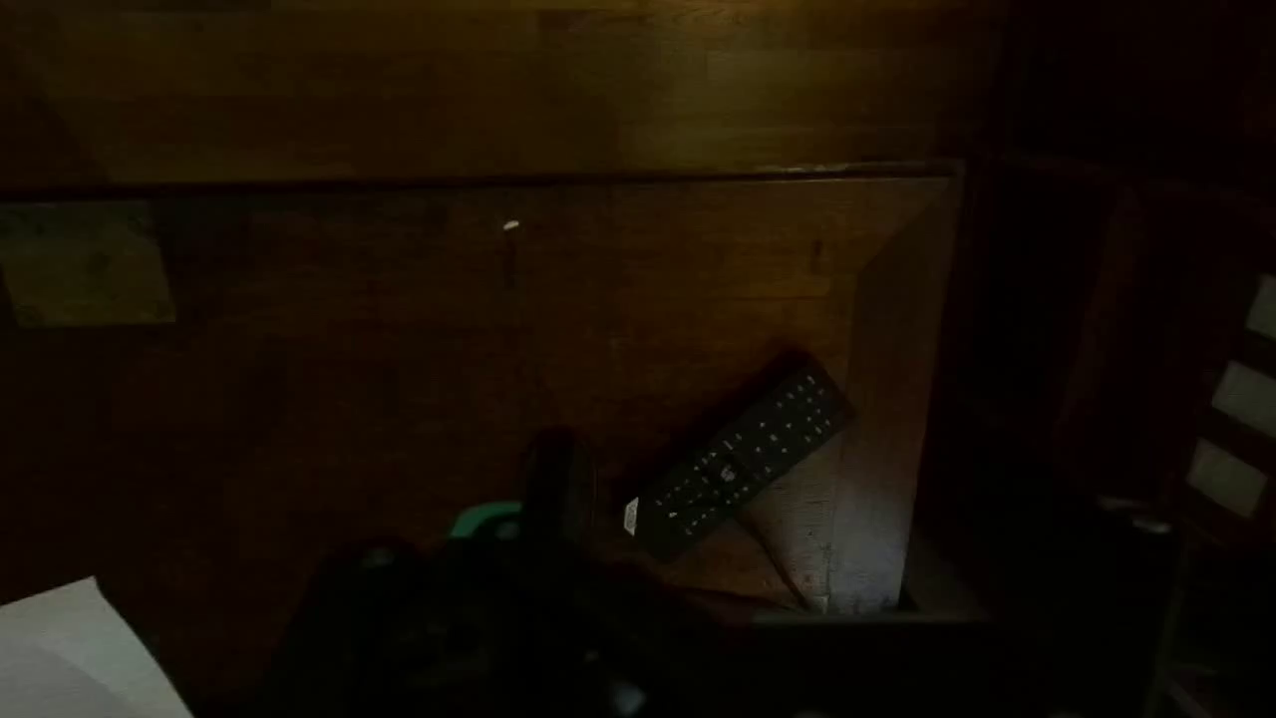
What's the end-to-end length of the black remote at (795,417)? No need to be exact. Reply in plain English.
At full length, the black remote at (795,417) measures close to 16 cm.
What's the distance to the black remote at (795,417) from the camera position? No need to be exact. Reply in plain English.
The z-distance from the camera to the black remote at (795,417) is 45 cm.
